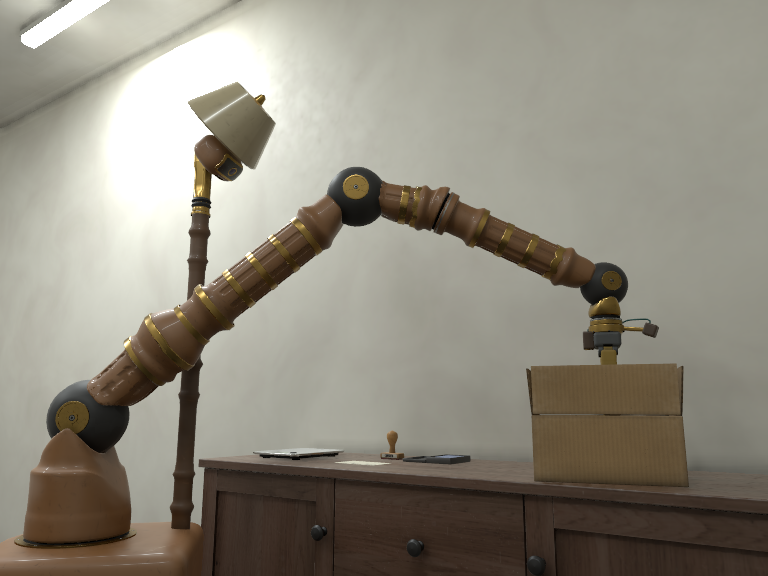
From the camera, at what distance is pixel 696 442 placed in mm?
1419

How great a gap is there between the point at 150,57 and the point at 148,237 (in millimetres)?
940

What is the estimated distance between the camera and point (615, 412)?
1.15 metres

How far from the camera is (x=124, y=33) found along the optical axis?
292.5 centimetres

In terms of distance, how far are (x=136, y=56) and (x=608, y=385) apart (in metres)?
2.90

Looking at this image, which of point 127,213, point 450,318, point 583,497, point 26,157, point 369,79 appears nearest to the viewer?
point 583,497

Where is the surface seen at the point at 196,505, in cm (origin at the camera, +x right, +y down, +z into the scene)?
(-70.9, 82.3, 233.3)

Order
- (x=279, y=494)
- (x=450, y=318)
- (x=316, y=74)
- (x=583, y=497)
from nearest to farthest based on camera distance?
(x=583, y=497) < (x=279, y=494) < (x=450, y=318) < (x=316, y=74)

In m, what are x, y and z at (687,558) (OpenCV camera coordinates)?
(0.496, 0.442, 1.008)

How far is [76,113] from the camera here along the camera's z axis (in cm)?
337.7

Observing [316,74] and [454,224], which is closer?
[454,224]

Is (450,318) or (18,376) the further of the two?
(18,376)

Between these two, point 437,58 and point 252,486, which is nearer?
point 252,486

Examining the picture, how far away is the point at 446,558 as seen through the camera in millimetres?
1238

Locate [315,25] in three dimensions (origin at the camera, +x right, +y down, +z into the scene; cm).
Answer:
(-26.5, -101.6, 238.9)

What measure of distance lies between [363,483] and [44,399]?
2.37 meters

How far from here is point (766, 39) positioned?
147.3 centimetres

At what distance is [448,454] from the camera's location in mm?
1660

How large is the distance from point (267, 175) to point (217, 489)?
1.24 meters

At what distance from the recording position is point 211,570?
1.60m

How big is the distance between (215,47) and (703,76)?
2.03 m

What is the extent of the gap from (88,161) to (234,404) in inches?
68.16

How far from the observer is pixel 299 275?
7.288ft
